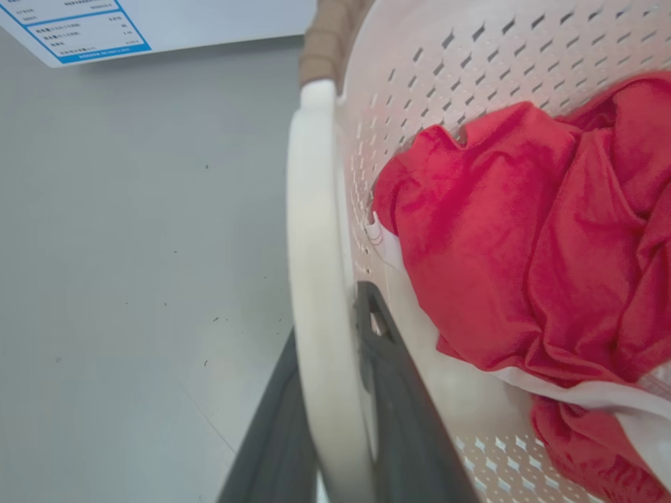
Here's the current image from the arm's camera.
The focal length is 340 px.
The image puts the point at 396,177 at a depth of 198 millimeters.
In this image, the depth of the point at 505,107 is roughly 185 millimeters.
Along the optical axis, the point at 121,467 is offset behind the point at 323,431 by 169 millimeters.
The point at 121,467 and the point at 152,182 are 191 millimeters apart.
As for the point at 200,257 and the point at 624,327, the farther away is the point at 200,257.
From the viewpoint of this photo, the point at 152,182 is 233 millimeters away.
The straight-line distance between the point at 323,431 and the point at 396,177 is 160 millimeters.
